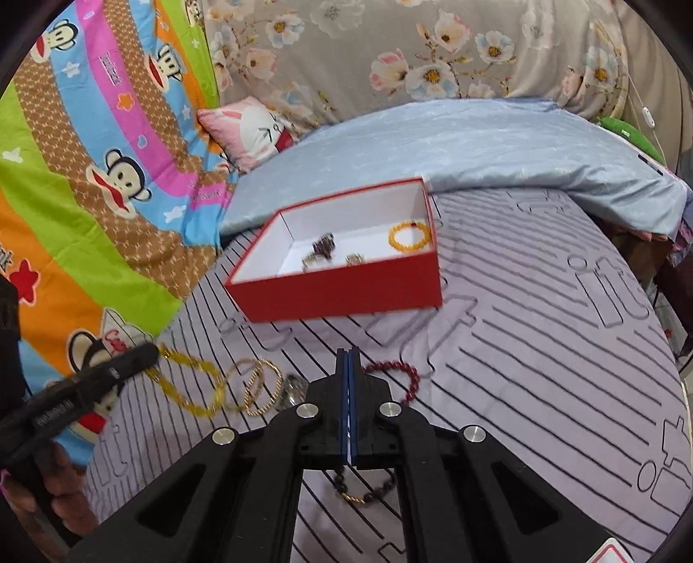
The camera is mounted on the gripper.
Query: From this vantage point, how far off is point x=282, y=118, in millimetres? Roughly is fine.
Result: 1037 millimetres
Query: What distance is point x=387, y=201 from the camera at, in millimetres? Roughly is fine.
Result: 370 millimetres
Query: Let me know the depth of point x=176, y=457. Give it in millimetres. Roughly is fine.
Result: 202 millimetres
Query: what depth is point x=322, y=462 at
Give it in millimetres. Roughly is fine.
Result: 67 millimetres
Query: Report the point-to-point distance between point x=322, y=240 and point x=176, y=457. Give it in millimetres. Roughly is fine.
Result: 344 millimetres
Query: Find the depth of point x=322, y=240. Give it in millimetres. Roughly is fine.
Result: 385 millimetres
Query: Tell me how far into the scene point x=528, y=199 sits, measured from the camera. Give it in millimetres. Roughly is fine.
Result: 337 millimetres
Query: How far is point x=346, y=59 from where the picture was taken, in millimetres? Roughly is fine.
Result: 799 millimetres
